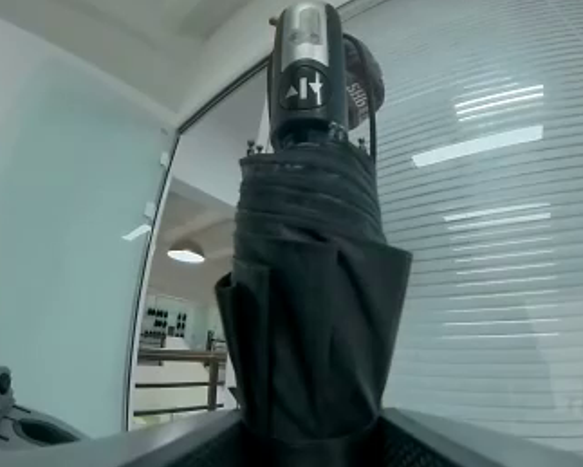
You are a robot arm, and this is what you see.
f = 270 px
the umbrella located at [311, 350] depth (from camera) (inches) = 3.0
depth diff the spot at pixel [237, 103] - the spot at pixel [484, 393] (inches) = 46.2
the spot at pixel [471, 145] distance from lens (inches) = 17.6
the spot at pixel [426, 320] depth from viewpoint (inches) = 15.5
the spot at pixel [527, 329] to the spot at pixel [237, 439] depth separation (inches) = 8.1
the spot at pixel [311, 278] distance to camera (inches) = 3.1
Euclidean distance the spot at pixel [527, 329] to the umbrella located at [311, 350] (inches) = 15.7
line length the spot at pixel [484, 393] to the spot at pixel [237, 439] (inches) = 15.5
